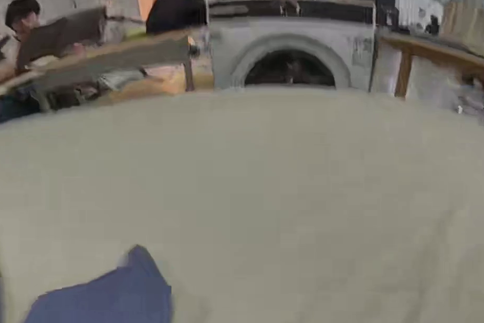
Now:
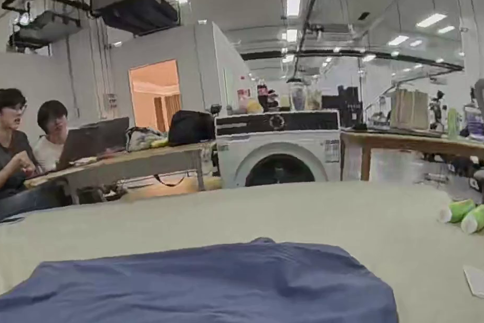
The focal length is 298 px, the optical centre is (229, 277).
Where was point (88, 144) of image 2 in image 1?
[53, 41]
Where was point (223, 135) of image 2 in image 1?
[216, 21]
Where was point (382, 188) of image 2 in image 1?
[427, 114]
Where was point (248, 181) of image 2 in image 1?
[248, 80]
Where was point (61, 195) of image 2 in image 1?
[29, 101]
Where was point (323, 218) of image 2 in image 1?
[336, 156]
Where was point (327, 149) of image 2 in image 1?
[355, 48]
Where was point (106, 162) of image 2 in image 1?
[69, 62]
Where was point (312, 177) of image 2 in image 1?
[333, 81]
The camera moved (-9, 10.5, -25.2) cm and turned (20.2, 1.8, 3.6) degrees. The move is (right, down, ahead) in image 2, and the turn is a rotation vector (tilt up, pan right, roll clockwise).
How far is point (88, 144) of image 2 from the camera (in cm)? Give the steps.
Same point in image 1: (53, 41)
Lens distortion: too large to triangulate
Estimated depth ≈ 134.9 cm
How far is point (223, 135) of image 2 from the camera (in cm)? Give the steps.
Same point in image 1: (216, 21)
Lens distortion: too large to triangulate
Estimated depth ≈ 129.5 cm
